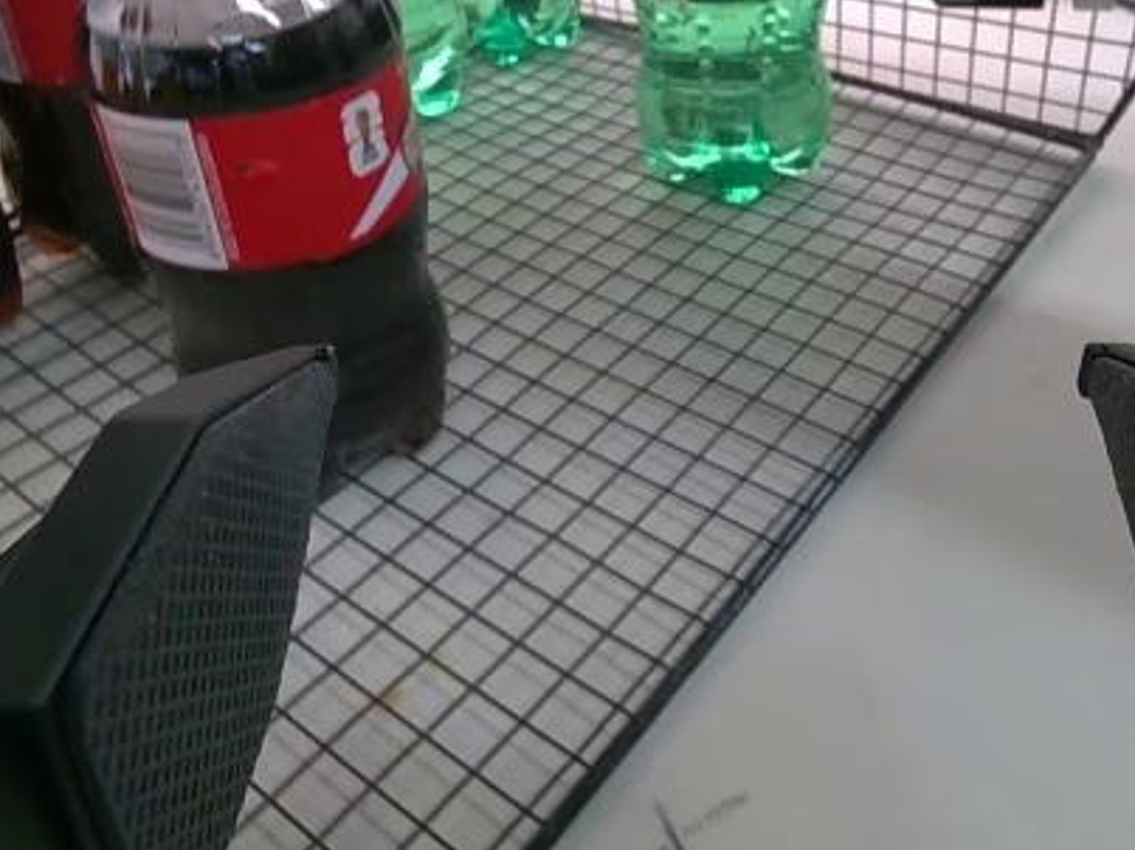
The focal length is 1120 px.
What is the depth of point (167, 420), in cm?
7.7
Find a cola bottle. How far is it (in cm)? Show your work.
Pixel: (254, 116)
Endpoints: (96, 113), (405, 67)
Span in the image = √((405 − 96)² + (113 − 67)²) = 312 px
Actual span ≈ 5.6 cm
Distance = focal length × actual span / span in the image = 1120 × 5.6 / 312 = 20.1 cm
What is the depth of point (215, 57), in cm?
19.4
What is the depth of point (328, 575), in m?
0.230
